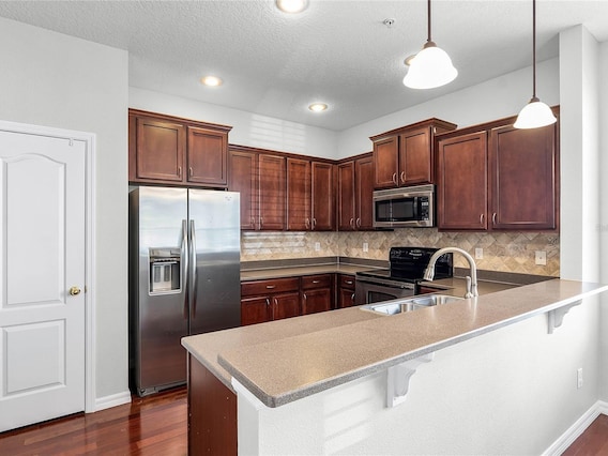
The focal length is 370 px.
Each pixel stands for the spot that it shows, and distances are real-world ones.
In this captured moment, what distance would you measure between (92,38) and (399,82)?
2.68m

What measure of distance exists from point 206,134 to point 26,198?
1.65 meters

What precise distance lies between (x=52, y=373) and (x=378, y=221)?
10.8 feet

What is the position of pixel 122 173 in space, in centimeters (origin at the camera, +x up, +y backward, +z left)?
(43, -291, 145)

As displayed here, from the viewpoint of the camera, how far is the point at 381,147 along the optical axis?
412 centimetres

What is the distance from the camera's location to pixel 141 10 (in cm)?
239

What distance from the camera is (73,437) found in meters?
2.42

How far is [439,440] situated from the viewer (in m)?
1.58

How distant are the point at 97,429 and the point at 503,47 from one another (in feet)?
13.6

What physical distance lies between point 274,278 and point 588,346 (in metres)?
2.68

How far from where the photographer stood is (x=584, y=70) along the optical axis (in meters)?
2.68

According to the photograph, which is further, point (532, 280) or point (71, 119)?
point (532, 280)

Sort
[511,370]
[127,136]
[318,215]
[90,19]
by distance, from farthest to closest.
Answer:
[318,215] > [127,136] > [90,19] > [511,370]

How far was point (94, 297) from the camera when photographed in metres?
2.77

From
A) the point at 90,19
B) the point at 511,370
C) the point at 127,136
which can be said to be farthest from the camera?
the point at 127,136

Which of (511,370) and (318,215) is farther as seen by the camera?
(318,215)

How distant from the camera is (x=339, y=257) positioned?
5.37 meters

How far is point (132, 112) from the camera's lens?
322 cm

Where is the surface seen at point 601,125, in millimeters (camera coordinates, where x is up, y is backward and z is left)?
(764, -2842, -2216)

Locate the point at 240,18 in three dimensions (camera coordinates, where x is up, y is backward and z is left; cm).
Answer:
(141, -248, 43)

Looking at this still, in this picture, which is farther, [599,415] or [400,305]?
[599,415]

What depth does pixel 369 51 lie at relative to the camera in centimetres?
298

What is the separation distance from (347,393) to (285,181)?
138 inches
